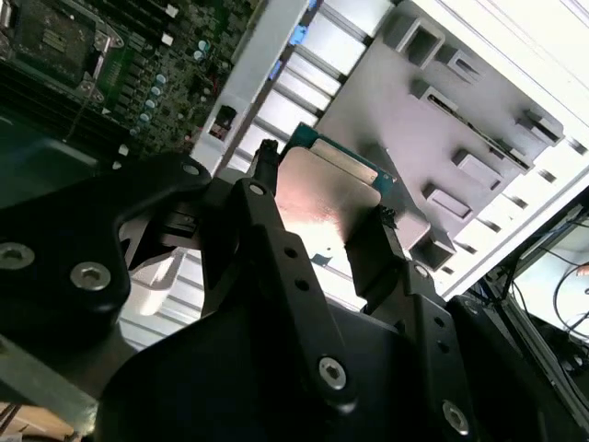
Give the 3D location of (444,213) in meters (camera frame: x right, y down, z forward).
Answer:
(0.175, -0.007, 0.421)

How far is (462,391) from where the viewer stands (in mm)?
73

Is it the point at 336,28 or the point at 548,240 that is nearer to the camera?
the point at 336,28

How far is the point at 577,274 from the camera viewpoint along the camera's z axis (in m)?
1.392

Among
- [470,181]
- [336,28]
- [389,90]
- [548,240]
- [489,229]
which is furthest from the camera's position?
[548,240]

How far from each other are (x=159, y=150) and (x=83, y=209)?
0.313 m

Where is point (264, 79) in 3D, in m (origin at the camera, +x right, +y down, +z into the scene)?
(-0.015, -0.072, 0.189)

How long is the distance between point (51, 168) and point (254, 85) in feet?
0.806

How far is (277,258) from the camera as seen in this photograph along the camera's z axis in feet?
0.266

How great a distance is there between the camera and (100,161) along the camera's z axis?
0.369m

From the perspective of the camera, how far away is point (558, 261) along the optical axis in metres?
1.356

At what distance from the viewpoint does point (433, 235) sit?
40.6 cm

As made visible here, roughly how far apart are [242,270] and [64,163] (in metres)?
0.337

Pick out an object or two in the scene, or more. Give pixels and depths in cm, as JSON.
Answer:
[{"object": "grey fixture", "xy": [442, 120], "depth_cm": 36.4}]

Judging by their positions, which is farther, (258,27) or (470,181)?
(470,181)

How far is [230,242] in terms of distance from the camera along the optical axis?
0.104 metres

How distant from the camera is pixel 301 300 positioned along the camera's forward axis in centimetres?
7.4

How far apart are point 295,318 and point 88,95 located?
35.3 cm
